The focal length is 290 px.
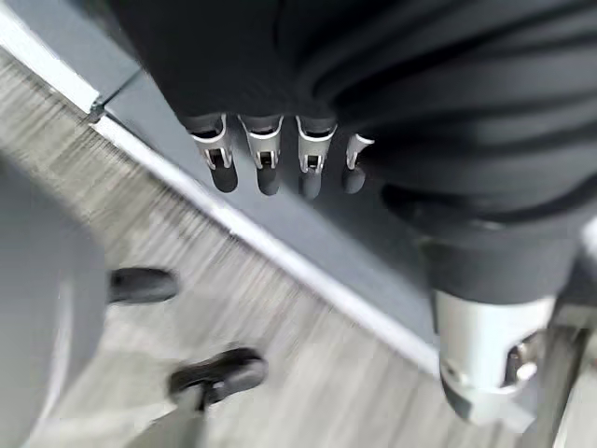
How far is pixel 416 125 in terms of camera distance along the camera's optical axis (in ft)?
0.24

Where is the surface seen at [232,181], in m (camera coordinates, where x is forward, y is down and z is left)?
(0.193, -0.039, 0.048)

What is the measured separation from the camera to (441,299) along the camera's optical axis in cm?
11.0

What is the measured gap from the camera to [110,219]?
541 mm

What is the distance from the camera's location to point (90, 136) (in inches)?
20.74

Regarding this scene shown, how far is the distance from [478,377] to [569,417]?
950 mm

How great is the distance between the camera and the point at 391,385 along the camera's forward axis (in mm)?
751

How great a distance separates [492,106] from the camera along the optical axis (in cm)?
6.8

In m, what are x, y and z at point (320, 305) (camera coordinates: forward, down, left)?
(0.688, 0.154, -0.037)

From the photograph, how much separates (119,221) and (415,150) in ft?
1.96

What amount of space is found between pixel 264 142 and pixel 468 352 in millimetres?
140

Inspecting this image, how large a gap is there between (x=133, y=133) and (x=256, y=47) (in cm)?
46.8

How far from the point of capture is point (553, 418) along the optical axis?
79.0cm

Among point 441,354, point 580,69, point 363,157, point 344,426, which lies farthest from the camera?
point 344,426

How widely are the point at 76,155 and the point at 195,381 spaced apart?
0.46 m

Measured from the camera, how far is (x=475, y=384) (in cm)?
15.7

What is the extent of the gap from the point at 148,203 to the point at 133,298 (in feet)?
0.59

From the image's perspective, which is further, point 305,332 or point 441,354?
point 305,332

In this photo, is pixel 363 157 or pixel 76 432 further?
pixel 76 432

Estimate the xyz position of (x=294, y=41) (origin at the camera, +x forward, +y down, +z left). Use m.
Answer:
(0.064, -0.043, 0.002)

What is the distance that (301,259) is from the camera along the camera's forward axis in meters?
0.50

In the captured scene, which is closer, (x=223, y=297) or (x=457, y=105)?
(x=457, y=105)

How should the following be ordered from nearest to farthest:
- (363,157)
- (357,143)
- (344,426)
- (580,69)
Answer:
(580,69), (363,157), (357,143), (344,426)
